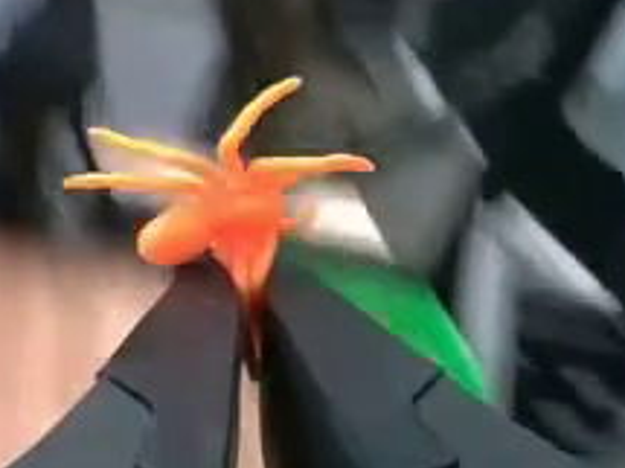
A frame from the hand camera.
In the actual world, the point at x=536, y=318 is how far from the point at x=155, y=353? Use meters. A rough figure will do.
About 0.81 m.

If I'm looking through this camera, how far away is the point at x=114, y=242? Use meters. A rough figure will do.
About 0.72 m.

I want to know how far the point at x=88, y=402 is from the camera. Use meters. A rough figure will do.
About 0.07 m.

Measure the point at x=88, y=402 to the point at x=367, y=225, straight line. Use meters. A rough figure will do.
About 0.82 m.

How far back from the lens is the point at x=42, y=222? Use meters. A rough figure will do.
About 0.69 m.

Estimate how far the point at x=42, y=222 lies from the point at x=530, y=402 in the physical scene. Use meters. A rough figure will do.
About 0.45 m.

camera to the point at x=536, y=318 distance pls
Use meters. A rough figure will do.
About 0.86 m.

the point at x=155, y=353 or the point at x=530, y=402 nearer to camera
The point at x=155, y=353.

